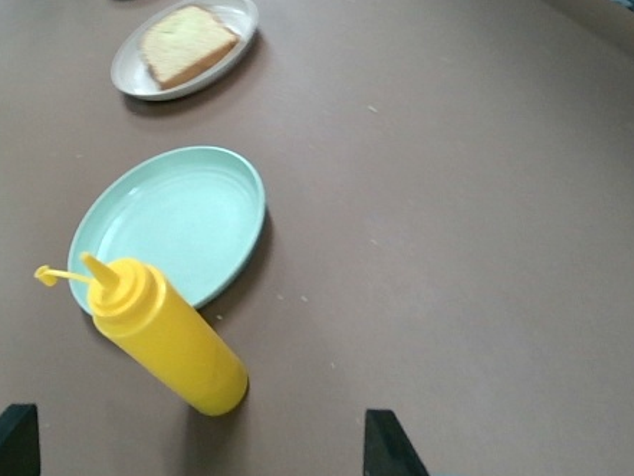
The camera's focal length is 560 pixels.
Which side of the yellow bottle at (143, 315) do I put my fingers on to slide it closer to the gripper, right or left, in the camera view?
left
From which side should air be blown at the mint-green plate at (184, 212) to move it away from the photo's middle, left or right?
right
